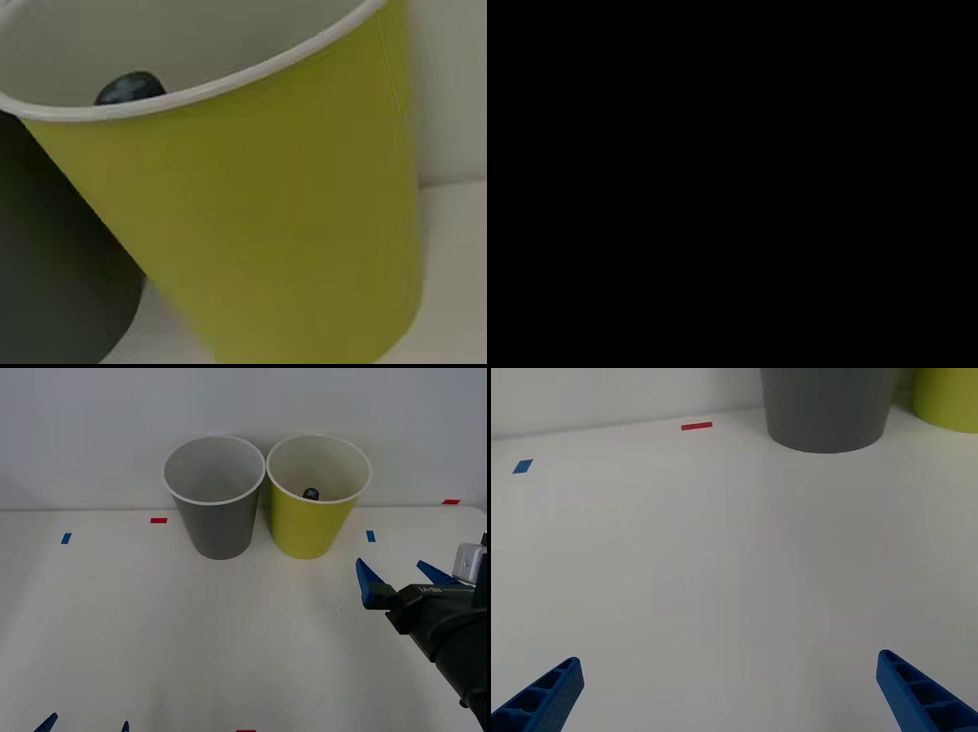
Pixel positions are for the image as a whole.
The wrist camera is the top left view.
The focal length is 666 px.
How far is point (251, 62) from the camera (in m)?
0.426
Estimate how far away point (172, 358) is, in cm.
45.1
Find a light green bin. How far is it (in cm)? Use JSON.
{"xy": [265, 191], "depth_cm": 28.1}
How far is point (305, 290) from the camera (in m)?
0.340
